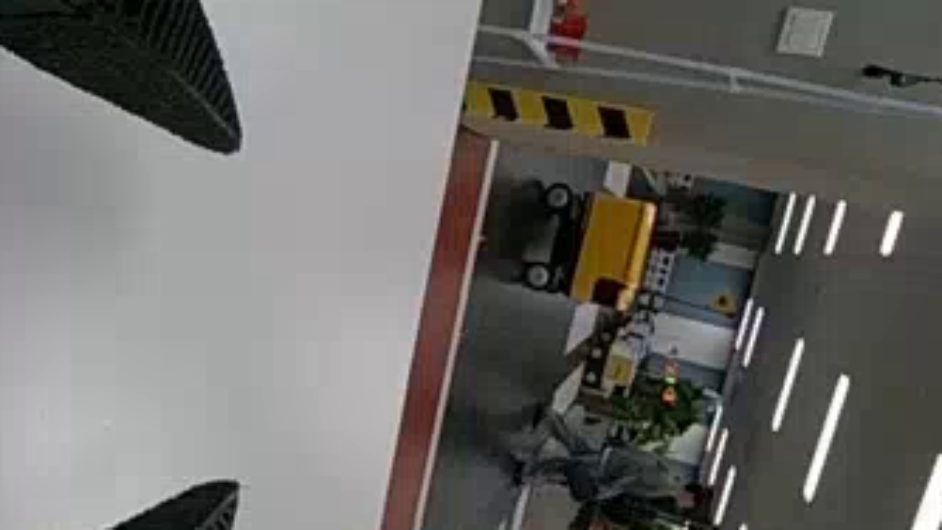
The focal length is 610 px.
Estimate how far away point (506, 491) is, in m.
5.368
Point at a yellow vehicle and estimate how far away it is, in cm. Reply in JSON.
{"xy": [593, 269], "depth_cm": 401.7}
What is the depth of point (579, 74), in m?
1.974
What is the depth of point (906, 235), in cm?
522.7
